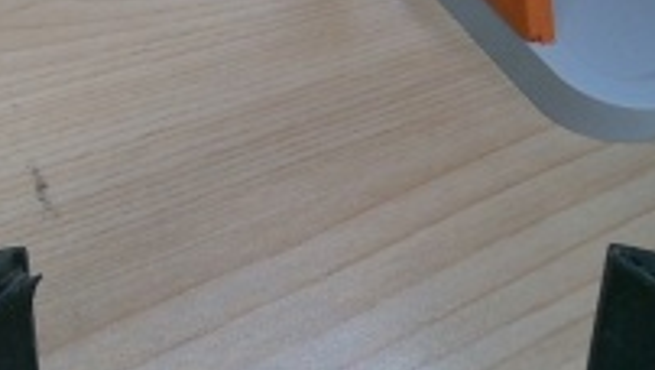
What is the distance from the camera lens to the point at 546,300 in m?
0.157

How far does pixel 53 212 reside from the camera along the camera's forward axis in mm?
159

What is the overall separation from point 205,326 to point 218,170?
4.1cm

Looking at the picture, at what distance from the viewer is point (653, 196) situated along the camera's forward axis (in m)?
0.175

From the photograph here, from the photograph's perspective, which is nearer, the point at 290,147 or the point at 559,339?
the point at 559,339

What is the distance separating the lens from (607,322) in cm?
9.7

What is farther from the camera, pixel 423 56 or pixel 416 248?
pixel 423 56

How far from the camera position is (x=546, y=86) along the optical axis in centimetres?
18.3

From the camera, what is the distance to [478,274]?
15.9 centimetres

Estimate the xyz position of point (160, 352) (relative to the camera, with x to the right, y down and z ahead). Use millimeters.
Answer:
(-35, 35, 142)

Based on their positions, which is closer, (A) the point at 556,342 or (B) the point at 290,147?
(A) the point at 556,342

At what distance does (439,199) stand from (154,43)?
0.290ft

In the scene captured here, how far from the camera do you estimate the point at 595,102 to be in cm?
17.7

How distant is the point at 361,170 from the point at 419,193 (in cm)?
1.5

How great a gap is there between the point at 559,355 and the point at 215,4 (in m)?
0.130

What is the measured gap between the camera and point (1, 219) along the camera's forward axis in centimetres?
15.7

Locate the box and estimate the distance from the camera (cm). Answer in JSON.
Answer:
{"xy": [650, 50], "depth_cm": 19.0}

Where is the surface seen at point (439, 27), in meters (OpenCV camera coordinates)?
(0.030, -0.043, 0.204)
